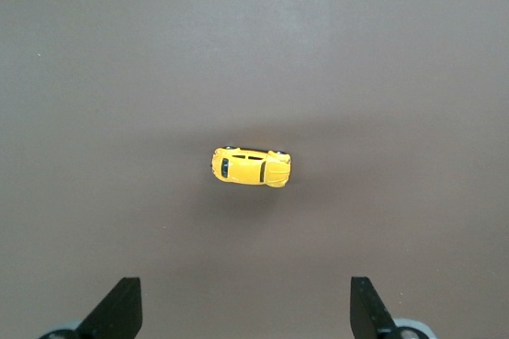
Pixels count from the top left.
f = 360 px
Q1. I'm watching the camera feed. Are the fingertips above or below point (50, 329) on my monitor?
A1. The fingertips appear above point (50, 329) in the image.

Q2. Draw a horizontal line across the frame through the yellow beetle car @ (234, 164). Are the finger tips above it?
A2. No.

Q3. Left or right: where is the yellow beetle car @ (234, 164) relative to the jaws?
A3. Should be left.

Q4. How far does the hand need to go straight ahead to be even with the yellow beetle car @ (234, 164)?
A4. Looks like 299 mm.

